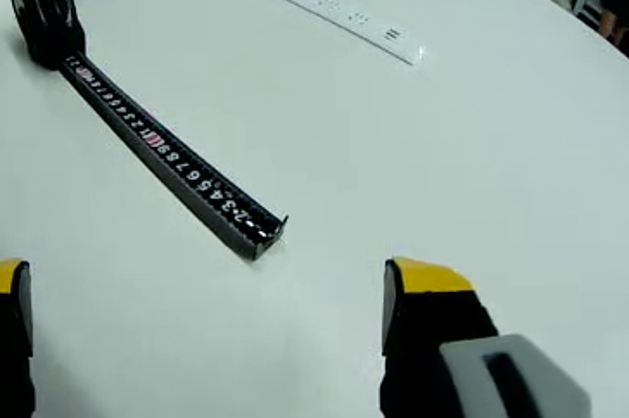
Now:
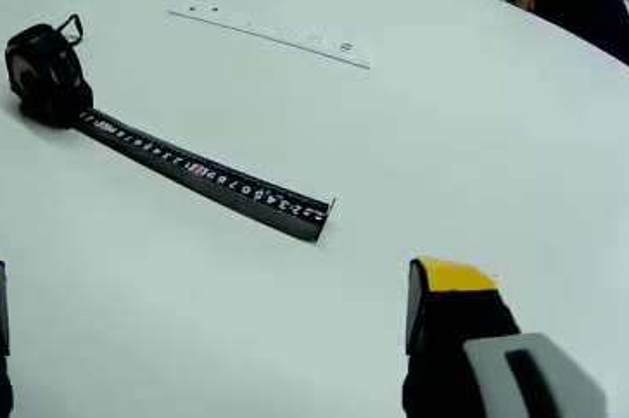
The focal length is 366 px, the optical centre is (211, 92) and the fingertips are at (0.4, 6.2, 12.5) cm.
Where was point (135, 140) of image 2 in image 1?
[107, 94]
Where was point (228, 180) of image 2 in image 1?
[179, 159]
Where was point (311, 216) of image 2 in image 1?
[255, 230]
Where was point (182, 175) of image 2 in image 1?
[135, 142]
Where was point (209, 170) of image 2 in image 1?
[165, 142]
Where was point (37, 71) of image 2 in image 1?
[27, 8]
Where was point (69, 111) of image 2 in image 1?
[57, 53]
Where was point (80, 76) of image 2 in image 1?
[73, 18]
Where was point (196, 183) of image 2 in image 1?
[145, 155]
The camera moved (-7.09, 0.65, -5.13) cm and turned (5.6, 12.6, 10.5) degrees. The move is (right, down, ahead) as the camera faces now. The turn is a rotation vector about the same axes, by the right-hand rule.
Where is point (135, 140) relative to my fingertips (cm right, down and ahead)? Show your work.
Same point in image 1: (107, 94)
Lens distortion: small
Corrected for the turn = (107, 94) rotated by (-5.6, -12.6, -10.5) degrees = (18, 161)
Parallax in x = 18 - 135 = -117 px
Pixels from centre = 18 - 211 = -193 px
Depth = (focal length * move right - pixels from centre * move ahead) / parallax = (366 * (-7.09) - (-193) * (-5.13)) / (-117) = (-2594.94 - 990.09) / (-117) = -3585.03 / (-117) = 30.6 cm
Right of the camera: about -6.4 cm
Down from the camera: about 4.2 cm
From the fingertips = (right, down, depth) - fingertips = (-6.4, 4.2, 30.6) - (0.4, 6.2, 12.5) = (-6.8, -2.0, 18.1) cm
Would the fingertips close on that exact spot? no
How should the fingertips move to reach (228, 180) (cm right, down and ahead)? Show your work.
Same point in image 1: (179, 159)
Lens distortion: small
Corrected for the turn = (179, 159) rotated by (-5.6, -12.6, -10.5) degrees = (111, 213)
Parallax in x = 111 - 228 = -117 px
Pixels from centre = 111 - 211 = -100 px
Depth = (focal length * move right - pixels from centre * move ahead) / parallax = (366 * (-7.09) - (-100) * (-5.13)) / (-117) = (-2594.94 - 513) / (-117) = -3107.94 / (-117) = 26.6 cm
Right of the camera = (x - centre x) * depth / focal length = (228 - 211) * 26.6 / 366 = 1.2 cm
Down from the camera = (y - centre y) * depth / focal length = (180 - 92) * 26.6 / 366 = 6.4 cm
From the fingertips = (right, down, depth) - fingertips = (1.2, 6.4, 26.6) - (0.4, 6.2, 12.5) = (0.8, 0.2, 14.1) cm
Would the fingertips close on that exact spot? no
